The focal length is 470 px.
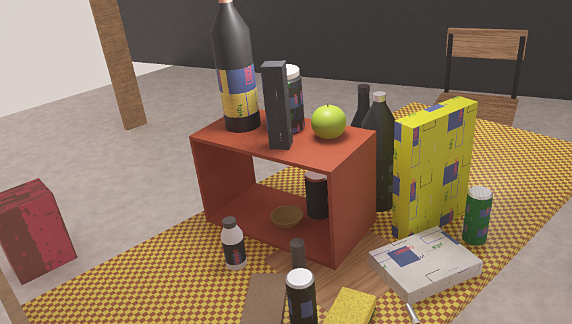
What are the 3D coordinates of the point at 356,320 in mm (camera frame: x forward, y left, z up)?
(870, -131, -295)

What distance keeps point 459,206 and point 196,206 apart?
196.5cm

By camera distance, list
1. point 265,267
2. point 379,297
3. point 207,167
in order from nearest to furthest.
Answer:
point 379,297
point 265,267
point 207,167

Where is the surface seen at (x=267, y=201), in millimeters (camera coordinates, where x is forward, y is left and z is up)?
(1293, 51, -109)

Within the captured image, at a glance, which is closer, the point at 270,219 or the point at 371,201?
the point at 371,201

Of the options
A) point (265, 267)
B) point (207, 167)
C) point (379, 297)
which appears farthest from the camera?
point (207, 167)

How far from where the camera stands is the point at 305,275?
845 millimetres

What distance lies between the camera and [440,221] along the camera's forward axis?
1.133m

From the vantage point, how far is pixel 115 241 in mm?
2607

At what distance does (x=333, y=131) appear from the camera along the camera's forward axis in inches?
39.83

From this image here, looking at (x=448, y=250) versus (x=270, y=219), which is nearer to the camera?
(x=448, y=250)

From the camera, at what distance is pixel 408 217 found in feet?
3.468

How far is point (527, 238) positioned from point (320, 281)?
505 millimetres

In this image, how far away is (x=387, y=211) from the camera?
1.220 m

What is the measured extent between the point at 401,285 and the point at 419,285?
1.39 inches

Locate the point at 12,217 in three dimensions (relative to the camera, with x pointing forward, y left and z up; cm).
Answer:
(221.9, 129.8, -26.1)

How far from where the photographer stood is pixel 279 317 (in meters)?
0.908

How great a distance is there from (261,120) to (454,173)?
483 mm

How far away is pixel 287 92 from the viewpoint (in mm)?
988

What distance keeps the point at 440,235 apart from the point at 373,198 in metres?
0.178

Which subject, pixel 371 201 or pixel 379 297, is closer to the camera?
pixel 379 297

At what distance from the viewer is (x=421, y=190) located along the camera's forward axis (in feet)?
3.422

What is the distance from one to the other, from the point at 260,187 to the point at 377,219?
35.8 centimetres
